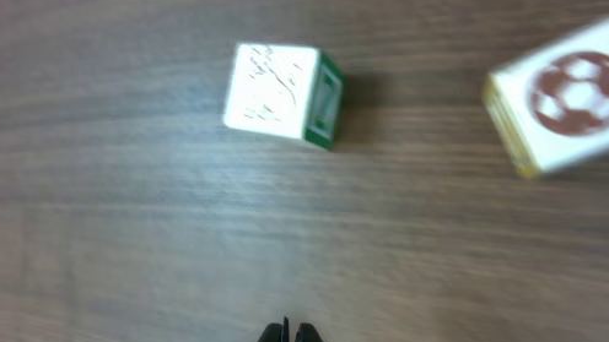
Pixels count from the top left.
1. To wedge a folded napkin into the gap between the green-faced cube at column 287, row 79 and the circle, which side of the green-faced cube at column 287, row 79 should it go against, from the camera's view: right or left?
Right.
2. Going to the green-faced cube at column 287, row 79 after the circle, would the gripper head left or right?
Left.
